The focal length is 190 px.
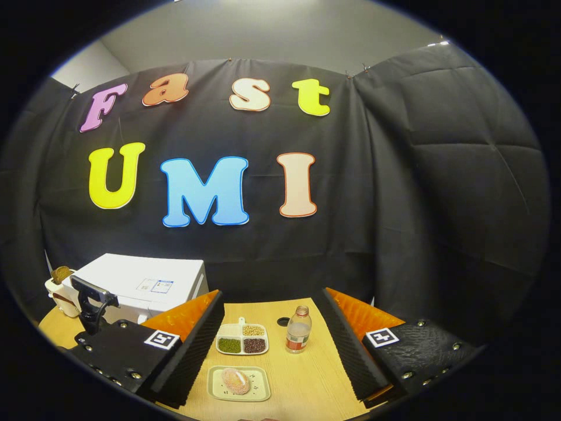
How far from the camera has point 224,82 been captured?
0.647 m

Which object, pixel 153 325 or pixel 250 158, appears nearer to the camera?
pixel 153 325

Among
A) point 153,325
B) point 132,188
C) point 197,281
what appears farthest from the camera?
point 132,188

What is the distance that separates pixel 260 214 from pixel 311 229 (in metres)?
0.235

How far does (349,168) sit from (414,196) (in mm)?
343

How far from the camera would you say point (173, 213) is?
63.6 cm

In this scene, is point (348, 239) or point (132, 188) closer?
point (132, 188)

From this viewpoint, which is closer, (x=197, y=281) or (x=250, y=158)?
(x=197, y=281)

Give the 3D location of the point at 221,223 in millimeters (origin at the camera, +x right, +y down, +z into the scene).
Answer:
(-231, 58, 696)

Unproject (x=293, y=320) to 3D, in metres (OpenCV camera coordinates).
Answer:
(0.035, 0.295, 0.368)

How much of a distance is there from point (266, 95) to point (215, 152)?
0.409 m

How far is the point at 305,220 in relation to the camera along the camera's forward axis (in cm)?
78.8

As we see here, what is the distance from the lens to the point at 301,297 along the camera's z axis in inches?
31.08

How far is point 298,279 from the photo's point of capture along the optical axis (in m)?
0.791

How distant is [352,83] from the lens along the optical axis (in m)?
0.801

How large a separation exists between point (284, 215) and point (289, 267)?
26.1cm

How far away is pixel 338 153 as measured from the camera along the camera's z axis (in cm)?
80.3

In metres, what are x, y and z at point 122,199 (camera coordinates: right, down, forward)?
(-0.632, -0.057, 0.543)

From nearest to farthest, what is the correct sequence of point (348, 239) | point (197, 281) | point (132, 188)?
point (197, 281) → point (132, 188) → point (348, 239)

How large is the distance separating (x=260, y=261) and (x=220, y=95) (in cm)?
85.6

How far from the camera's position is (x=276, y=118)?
732 millimetres

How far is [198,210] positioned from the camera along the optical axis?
0.666 metres

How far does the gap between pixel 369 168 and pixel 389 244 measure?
396 millimetres
